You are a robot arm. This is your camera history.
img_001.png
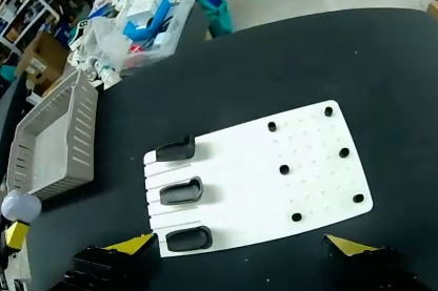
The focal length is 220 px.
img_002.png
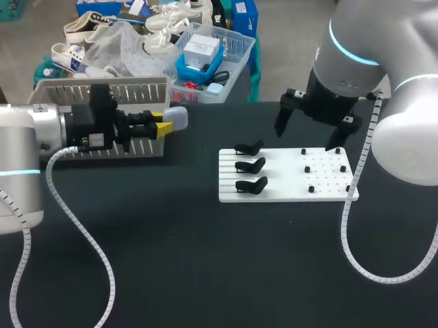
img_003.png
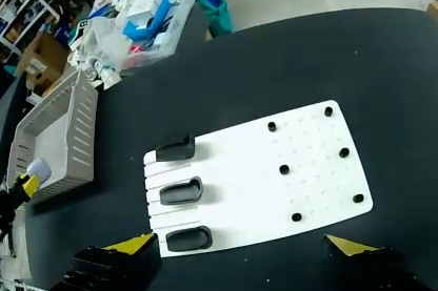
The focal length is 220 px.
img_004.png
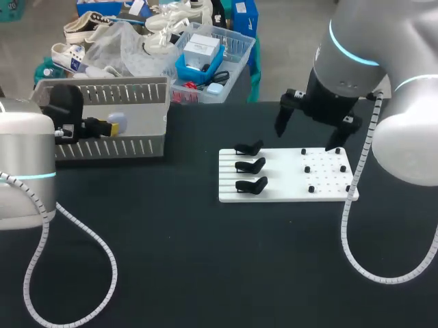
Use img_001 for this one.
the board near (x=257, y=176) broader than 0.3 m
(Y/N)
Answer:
N
